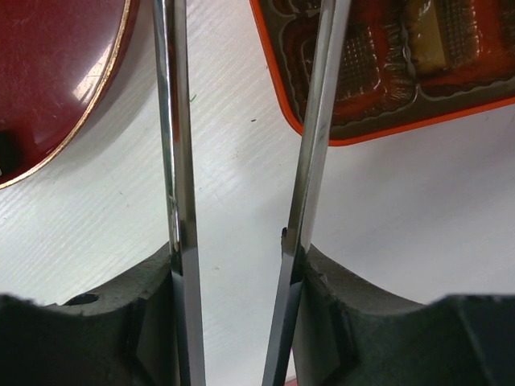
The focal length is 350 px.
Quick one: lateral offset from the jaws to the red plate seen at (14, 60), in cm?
12.8 centimetres to the left.
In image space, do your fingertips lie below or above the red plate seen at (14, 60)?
Below.
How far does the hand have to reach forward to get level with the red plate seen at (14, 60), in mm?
~101 millimetres.
